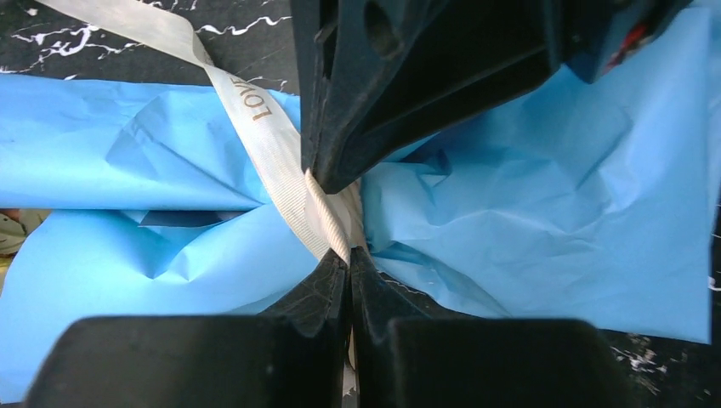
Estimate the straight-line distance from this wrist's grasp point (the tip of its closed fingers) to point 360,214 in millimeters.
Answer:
16

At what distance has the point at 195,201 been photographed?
0.155 metres

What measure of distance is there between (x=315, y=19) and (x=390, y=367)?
0.226ft

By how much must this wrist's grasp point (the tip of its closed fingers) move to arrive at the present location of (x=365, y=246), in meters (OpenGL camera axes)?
(0.007, 0.002, 0.000)

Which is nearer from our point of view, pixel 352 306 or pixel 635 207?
pixel 352 306

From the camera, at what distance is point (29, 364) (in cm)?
15.7

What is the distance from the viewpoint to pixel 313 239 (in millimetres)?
142

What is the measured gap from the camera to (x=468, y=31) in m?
0.086

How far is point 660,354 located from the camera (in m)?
0.192

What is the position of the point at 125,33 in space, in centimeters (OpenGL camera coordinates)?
(-15.7, 12.0, -24.9)

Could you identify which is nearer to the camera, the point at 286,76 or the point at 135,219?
the point at 135,219

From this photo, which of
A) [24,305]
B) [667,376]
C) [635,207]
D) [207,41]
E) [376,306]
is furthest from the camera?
[207,41]

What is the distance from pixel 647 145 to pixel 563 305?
65mm

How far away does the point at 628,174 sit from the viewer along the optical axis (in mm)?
122

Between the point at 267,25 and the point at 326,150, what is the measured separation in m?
0.167

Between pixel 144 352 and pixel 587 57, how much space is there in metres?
0.099

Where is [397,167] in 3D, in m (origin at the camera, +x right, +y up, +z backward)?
(0.018, 0.017, -0.155)

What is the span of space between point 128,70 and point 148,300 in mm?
183

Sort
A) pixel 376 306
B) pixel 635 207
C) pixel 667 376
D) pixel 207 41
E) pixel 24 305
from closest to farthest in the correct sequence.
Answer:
1. pixel 376 306
2. pixel 635 207
3. pixel 24 305
4. pixel 667 376
5. pixel 207 41

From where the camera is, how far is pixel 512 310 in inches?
5.77

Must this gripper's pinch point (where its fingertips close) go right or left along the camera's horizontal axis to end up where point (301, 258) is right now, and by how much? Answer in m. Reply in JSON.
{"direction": "left", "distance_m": 0.020}

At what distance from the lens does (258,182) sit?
16.5 cm

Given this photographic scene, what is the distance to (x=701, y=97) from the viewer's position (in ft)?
0.395

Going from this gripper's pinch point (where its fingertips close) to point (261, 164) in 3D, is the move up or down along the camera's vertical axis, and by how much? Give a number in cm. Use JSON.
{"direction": "up", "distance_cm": 3.6}

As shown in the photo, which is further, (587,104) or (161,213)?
(161,213)

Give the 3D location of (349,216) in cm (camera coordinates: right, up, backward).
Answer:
(-0.2, -0.3, -13.0)

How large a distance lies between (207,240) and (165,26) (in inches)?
6.93
